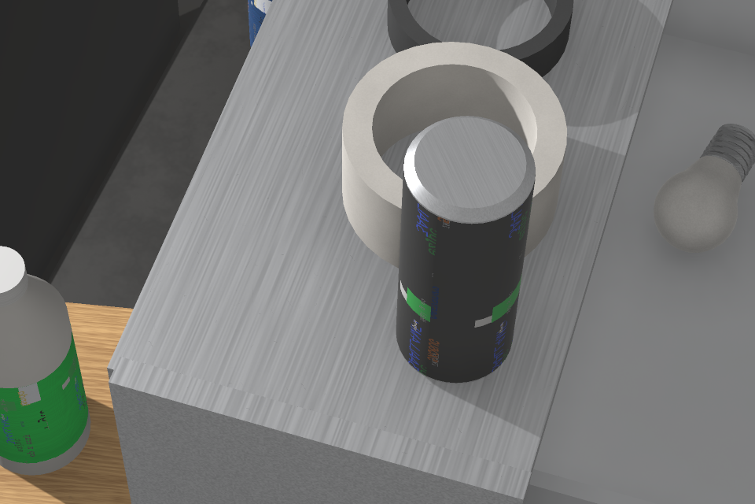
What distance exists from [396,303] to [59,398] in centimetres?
27.4

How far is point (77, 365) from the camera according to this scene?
1.116m

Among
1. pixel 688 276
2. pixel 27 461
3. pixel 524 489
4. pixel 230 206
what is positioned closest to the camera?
pixel 524 489

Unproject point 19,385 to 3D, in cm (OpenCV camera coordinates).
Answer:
(-19.4, 7.2, 107.3)

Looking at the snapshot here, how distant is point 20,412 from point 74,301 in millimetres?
144

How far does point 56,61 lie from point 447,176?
4.122ft

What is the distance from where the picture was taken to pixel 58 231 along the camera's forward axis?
214.0 centimetres

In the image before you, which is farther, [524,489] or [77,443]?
[77,443]

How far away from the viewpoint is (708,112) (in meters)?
1.081

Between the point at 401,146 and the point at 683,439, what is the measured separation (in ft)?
0.652

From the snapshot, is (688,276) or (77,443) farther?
(77,443)

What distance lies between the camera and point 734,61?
1.101m

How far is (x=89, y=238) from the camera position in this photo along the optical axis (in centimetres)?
125.4

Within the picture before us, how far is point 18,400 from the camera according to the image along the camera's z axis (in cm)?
108.5

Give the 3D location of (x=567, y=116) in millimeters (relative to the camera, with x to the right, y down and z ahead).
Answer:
(94, -67, 975)

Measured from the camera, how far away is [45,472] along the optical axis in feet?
3.796

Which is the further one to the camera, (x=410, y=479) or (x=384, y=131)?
(x=384, y=131)

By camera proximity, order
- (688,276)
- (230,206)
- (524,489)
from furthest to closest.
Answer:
(688,276)
(230,206)
(524,489)

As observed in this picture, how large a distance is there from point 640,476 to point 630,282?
0.367 ft

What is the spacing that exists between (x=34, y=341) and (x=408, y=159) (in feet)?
1.113

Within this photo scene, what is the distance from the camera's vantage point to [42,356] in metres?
1.063

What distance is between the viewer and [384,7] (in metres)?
1.012

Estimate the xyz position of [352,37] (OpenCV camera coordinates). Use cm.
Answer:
(-1.3, -10.8, 100.1)
